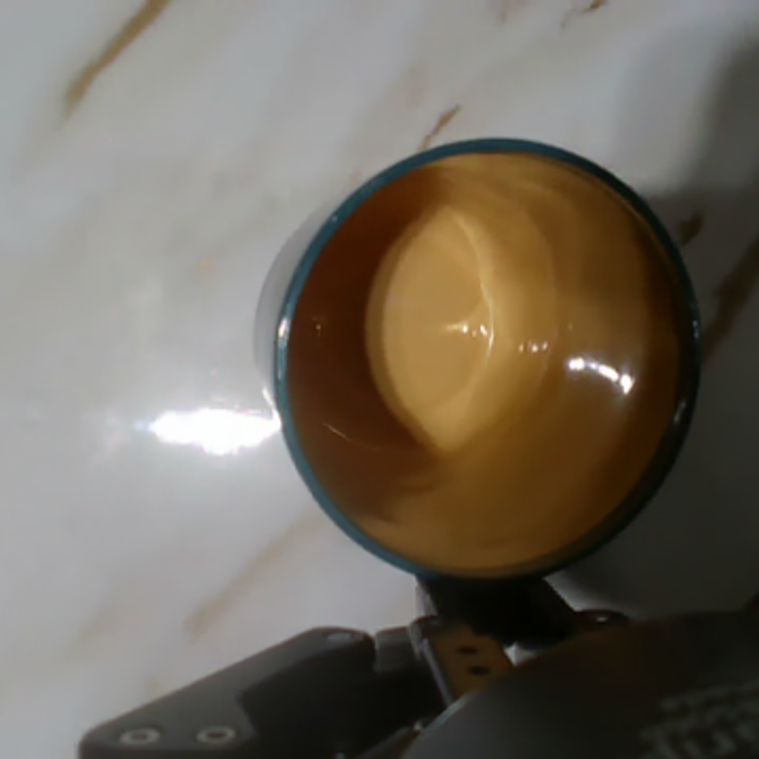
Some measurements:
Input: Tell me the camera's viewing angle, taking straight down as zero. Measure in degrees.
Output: 3 degrees
